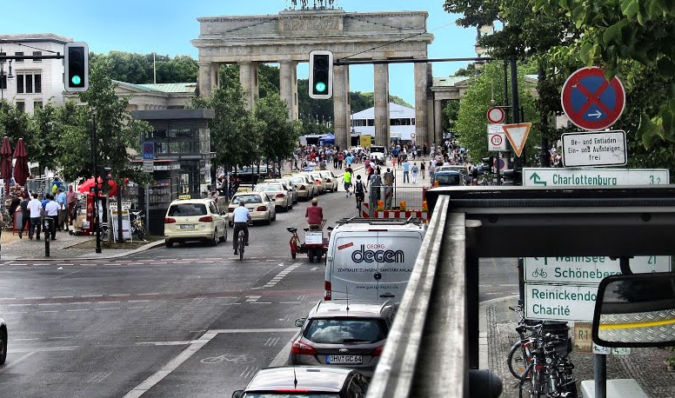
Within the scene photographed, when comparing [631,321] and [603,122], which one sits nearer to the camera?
[631,321]

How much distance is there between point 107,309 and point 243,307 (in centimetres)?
288

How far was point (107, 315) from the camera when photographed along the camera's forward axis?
23635 mm

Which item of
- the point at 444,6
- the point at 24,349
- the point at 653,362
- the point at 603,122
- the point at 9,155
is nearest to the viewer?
the point at 603,122

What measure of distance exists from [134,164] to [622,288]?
39.2 m

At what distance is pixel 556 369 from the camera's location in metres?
12.2

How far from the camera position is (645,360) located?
1696 cm

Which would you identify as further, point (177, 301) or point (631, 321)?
point (177, 301)

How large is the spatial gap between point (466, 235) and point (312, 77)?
2091 cm

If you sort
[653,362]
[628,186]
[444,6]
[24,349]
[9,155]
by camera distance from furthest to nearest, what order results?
[9,155] → [444,6] → [24,349] → [653,362] → [628,186]

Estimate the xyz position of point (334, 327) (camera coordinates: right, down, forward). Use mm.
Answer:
(-43, 1759, 16065)

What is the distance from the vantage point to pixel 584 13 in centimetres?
870

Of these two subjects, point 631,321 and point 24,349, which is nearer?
point 631,321

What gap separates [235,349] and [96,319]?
16.8 ft

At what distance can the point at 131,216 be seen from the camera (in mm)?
43044

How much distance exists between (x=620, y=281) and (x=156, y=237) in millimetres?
39872

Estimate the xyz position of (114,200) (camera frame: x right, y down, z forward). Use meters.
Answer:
(-8.25, 0.05, 43.08)

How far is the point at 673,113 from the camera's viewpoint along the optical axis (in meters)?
7.88

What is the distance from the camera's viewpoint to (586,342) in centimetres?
1102

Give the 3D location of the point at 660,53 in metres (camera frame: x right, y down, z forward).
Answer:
(2.35, -1.06, 8.58)

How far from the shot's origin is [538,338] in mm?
13588

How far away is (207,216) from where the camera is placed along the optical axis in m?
39.8

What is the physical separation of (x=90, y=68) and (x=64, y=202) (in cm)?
673
